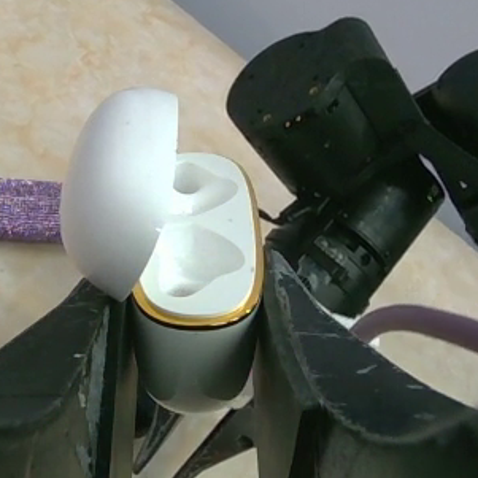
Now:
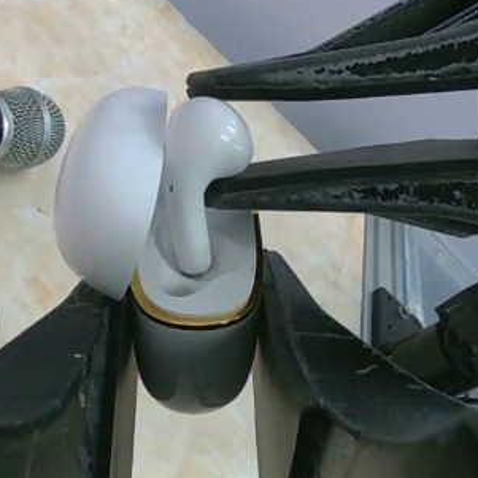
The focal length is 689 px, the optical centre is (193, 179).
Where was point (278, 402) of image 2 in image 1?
on the gripper
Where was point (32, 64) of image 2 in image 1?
hidden
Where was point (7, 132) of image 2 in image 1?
hidden
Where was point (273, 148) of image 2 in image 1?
[428, 247]
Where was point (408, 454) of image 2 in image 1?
on the gripper
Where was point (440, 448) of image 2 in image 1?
on the gripper
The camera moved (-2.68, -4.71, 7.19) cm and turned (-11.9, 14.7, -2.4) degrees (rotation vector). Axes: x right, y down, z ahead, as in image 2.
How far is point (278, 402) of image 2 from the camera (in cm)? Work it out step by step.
In image 1: it moves with the camera, so can't triangulate
Depth by eye ~ 9.3 cm
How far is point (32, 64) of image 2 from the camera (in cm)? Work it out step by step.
In image 1: hidden, so can't triangulate
Depth by eye ~ 51.2 cm
